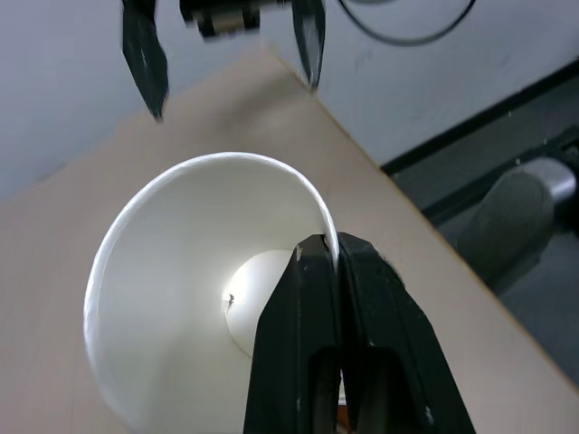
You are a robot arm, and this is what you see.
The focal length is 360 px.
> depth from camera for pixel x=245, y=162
Seen from the camera, pixel x=245, y=162 lies at a depth of 94 millimetres.
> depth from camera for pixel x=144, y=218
Seen from the camera, pixel x=144, y=218 lies at a depth of 100 millimetres.
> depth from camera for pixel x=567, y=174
Seen from the camera, pixel x=567, y=174 lies at a depth of 365 millimetres.
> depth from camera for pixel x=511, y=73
Seen from the camera, pixel x=511, y=73 lies at a depth of 1000 millimetres.
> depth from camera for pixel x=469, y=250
Seen from the camera, pixel x=469, y=250 lies at a depth of 448 millimetres.
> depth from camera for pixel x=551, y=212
Seen from the camera, pixel x=551, y=212 lies at a depth of 361 millimetres.
